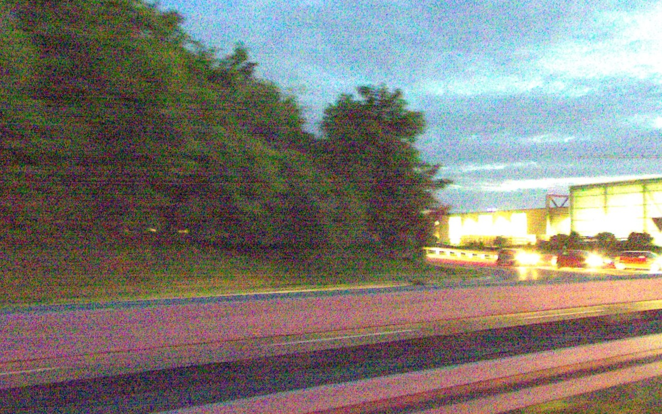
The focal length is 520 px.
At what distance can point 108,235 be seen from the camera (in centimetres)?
1915

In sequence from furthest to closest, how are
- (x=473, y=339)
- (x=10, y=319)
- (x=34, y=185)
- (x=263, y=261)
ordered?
(x=263, y=261) > (x=34, y=185) > (x=10, y=319) > (x=473, y=339)

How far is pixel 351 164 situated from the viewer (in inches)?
999

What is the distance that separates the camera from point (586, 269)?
120 ft

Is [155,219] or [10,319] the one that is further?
[155,219]

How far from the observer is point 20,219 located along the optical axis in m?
16.5

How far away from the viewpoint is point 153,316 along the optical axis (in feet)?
37.8

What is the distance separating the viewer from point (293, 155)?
1021 inches

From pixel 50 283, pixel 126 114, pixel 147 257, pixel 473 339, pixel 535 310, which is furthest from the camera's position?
pixel 126 114

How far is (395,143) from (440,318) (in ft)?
86.0

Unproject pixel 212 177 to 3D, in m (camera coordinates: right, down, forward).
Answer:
(-4.61, -1.09, 20.02)

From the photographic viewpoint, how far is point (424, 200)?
31930mm

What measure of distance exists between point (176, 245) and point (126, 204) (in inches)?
105

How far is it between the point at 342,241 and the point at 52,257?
12434 mm

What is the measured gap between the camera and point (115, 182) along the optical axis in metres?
18.5

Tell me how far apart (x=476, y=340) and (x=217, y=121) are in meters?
19.0

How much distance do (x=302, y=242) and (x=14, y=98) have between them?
1216cm

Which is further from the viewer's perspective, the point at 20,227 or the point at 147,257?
the point at 147,257

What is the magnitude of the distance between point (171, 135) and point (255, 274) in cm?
613

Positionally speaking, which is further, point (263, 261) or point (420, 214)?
point (420, 214)

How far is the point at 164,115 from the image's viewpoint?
747 inches

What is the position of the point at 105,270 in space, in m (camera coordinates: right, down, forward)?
(-7.75, 2.10, 17.47)

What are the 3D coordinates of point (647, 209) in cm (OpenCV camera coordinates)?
(4784, 49, 8119)
